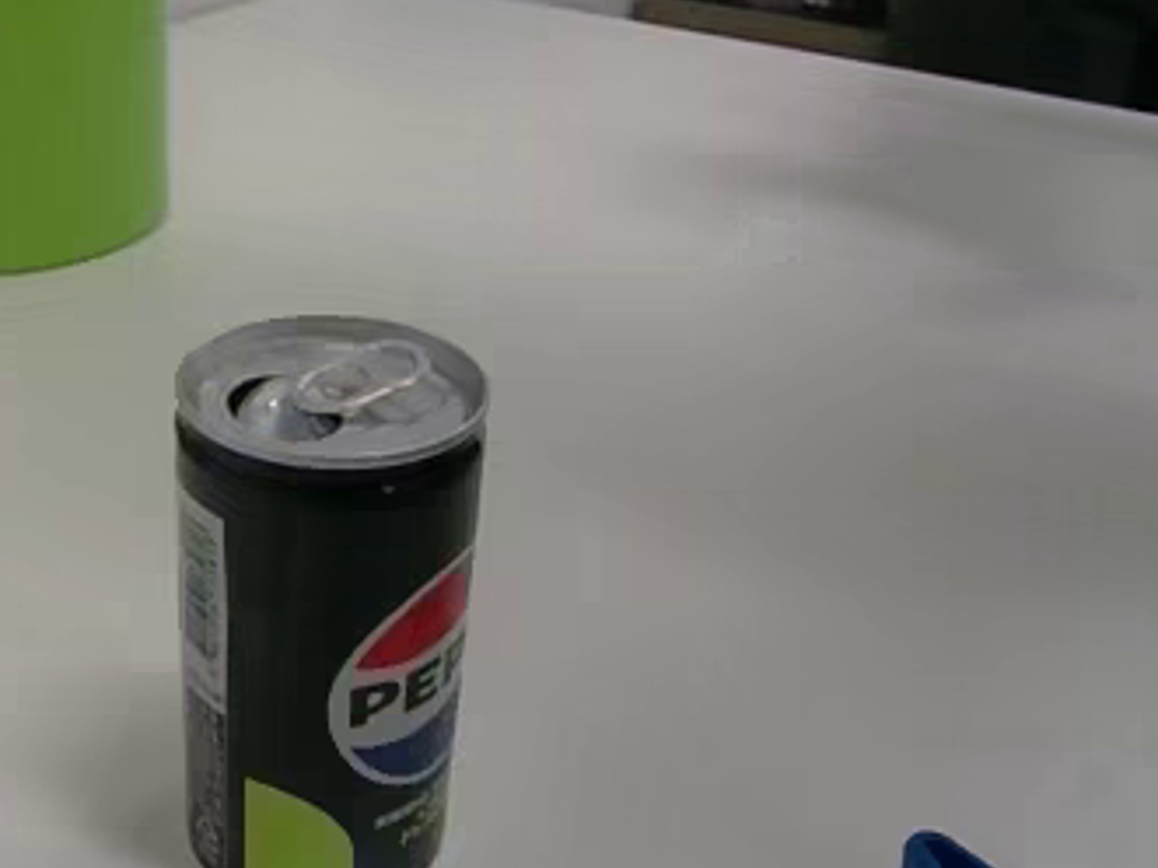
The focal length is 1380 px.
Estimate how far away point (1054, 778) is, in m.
0.303
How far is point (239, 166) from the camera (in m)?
0.625
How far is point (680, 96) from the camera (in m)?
0.778
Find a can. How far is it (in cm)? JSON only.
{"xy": [330, 516], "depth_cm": 21.2}
